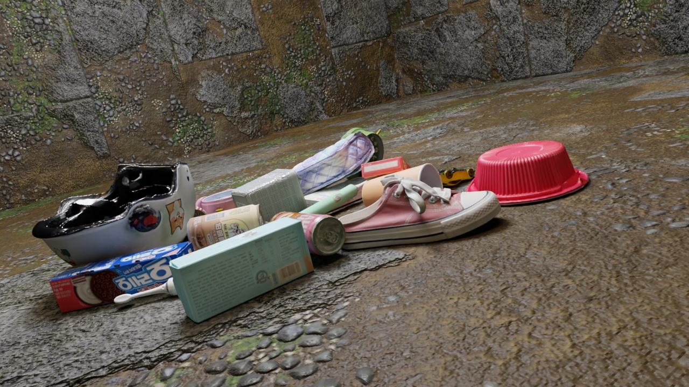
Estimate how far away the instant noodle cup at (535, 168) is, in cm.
81.0
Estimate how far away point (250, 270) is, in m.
0.616
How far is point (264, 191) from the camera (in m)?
0.936
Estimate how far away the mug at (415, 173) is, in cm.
83.7
